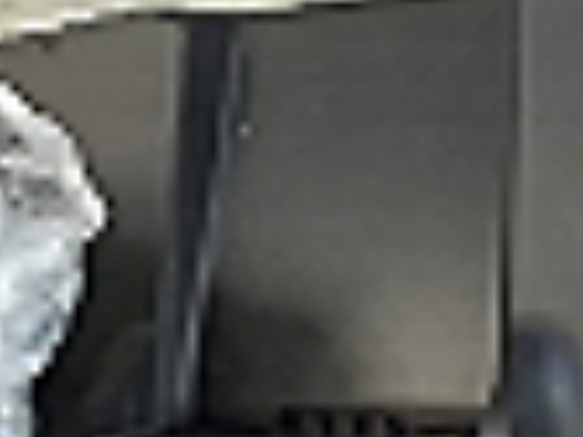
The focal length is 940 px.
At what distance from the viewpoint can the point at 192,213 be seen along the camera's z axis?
20.25 inches

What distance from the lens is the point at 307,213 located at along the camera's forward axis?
0.50 metres

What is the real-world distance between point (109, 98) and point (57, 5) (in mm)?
461

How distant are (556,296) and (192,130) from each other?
0.22m

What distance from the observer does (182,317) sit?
51.1 centimetres

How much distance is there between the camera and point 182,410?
0.49m

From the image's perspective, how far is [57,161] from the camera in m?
0.42

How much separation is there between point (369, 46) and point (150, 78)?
0.12m

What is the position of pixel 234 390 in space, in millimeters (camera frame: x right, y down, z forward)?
(-29, 90, 497)

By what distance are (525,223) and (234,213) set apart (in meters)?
0.17

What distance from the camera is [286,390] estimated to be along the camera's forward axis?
1.586 feet

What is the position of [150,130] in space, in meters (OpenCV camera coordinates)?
(-0.071, -0.045, 0.524)

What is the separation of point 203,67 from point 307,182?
0.283ft

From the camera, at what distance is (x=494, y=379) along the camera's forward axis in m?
0.41

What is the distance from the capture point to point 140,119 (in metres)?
0.53

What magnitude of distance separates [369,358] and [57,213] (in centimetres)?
15.8

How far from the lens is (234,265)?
509mm

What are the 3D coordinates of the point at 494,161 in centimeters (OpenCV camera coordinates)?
(9.9, -2.8, 45.5)
